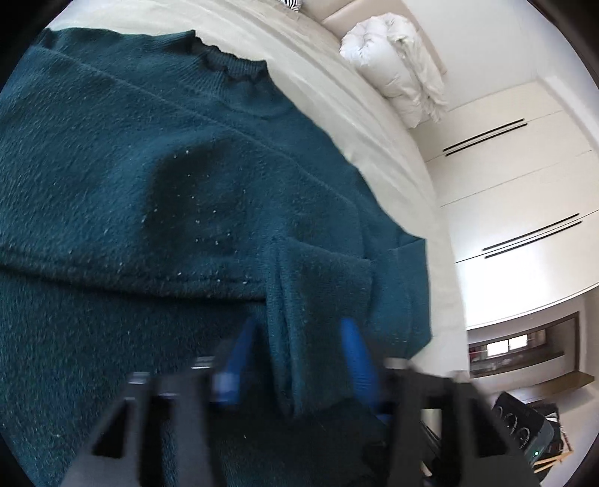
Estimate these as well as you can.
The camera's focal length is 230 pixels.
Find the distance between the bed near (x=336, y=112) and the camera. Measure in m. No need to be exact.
About 0.35 m
